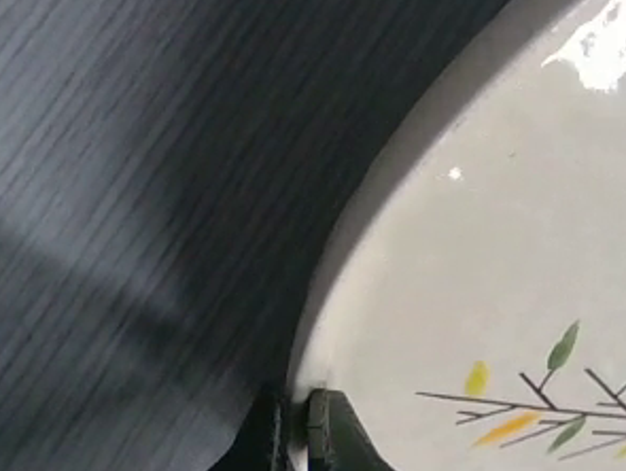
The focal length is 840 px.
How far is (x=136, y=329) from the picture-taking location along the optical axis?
144 millimetres

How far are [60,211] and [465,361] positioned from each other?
0.082 meters

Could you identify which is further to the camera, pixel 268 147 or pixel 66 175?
pixel 268 147

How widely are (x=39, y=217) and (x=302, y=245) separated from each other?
0.054 meters

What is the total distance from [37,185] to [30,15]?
0.080 feet

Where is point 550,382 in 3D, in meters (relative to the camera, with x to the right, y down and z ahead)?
(0.052, 0.033, 0.181)

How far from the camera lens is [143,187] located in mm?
139

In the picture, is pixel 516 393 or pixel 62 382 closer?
pixel 62 382

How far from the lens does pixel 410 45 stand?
0.171m

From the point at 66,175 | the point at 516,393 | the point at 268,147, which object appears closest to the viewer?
the point at 66,175

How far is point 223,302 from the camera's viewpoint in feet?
0.507

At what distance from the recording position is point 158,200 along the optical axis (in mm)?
141

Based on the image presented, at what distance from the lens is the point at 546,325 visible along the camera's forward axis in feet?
0.550

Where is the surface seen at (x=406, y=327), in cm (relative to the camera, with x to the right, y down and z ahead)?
(1.7, 1.7, 14.9)

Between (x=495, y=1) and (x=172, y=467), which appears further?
(x=495, y=1)

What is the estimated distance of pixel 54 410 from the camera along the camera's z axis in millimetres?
137

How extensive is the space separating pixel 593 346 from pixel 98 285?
0.349 feet

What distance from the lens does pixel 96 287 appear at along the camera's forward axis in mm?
137

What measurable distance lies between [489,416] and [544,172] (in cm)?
6.4

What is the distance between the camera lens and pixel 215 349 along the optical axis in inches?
6.13

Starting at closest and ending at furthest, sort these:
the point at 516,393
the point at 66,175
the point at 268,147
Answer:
the point at 66,175
the point at 268,147
the point at 516,393

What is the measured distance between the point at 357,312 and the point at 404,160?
33mm

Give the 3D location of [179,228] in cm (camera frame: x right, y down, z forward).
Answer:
(-2.3, -0.1, 14.5)
